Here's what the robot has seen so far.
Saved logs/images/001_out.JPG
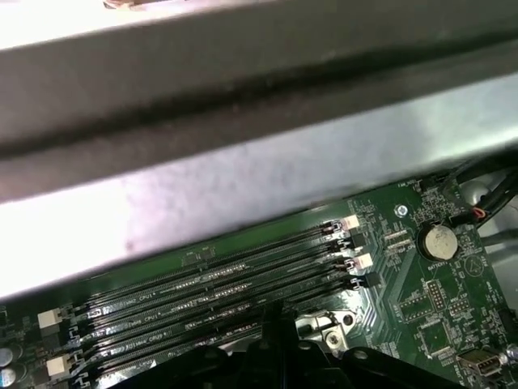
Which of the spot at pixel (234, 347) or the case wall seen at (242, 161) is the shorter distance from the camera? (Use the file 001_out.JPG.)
The case wall seen at (242, 161).
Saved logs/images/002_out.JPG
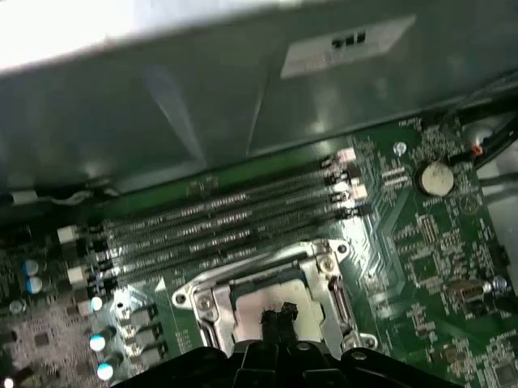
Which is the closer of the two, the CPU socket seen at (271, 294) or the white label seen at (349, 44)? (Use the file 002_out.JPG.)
The white label.
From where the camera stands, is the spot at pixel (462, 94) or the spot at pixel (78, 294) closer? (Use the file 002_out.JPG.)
The spot at pixel (78, 294).
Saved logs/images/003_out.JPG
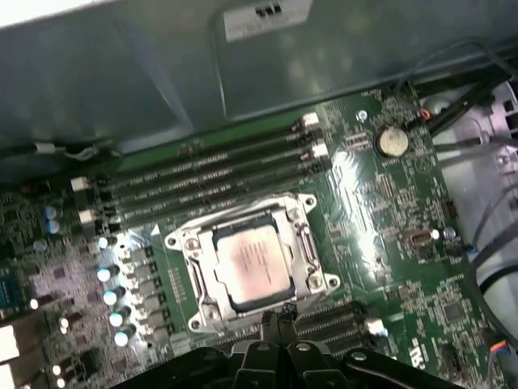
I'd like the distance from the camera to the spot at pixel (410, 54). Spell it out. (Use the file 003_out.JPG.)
One hundred eighty-seven millimetres.
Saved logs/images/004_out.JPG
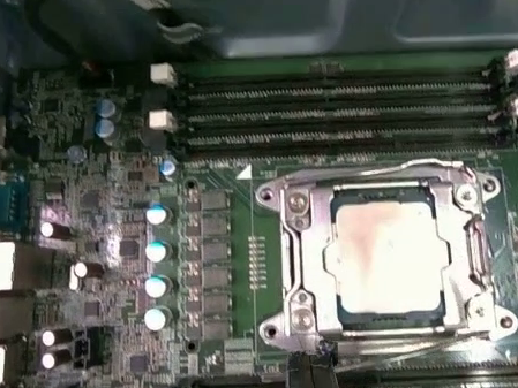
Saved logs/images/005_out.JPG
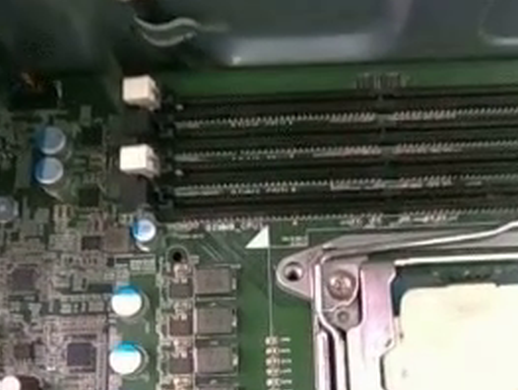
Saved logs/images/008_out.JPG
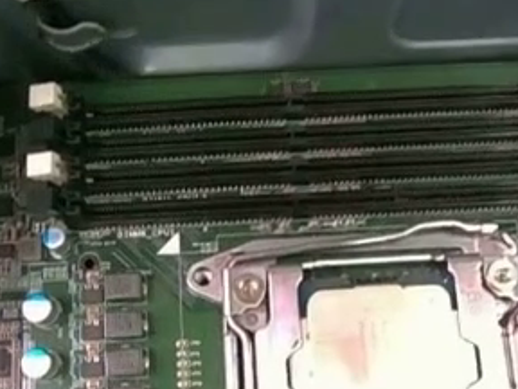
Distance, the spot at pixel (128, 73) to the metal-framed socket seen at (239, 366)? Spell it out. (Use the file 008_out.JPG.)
Ninety-six millimetres.
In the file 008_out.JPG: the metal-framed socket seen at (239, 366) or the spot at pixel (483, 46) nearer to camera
The metal-framed socket seen at (239, 366).
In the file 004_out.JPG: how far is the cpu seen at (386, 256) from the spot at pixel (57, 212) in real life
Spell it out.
One hundred forty millimetres.
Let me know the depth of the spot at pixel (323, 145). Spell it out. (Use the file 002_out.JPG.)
One hundred eighty-eight millimetres.
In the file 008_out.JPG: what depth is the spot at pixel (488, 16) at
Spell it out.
Two hundred eight millimetres.
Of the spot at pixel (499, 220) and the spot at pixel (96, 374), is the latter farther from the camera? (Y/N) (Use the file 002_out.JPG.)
N.
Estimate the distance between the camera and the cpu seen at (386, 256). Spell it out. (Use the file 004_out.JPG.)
One hundred eighty millimetres.
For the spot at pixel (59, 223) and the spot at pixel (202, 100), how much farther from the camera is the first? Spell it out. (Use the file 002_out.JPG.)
Ninety millimetres.
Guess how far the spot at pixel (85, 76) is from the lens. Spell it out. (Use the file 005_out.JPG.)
Two hundred thirty-nine millimetres.
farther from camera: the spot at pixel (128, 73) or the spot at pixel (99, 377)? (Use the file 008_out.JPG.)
The spot at pixel (128, 73).
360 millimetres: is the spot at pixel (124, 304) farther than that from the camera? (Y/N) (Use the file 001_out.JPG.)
N.
